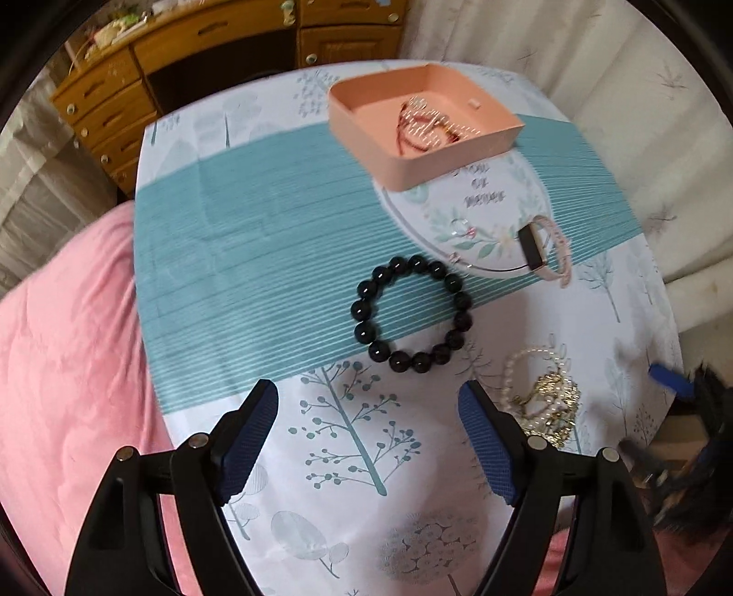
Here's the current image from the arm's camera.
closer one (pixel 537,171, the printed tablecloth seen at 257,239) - the printed tablecloth seen at 257,239
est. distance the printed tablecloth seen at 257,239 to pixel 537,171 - 32 centimetres
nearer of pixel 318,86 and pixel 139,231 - pixel 139,231
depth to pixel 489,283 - 22 centimetres
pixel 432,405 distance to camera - 19 centimetres
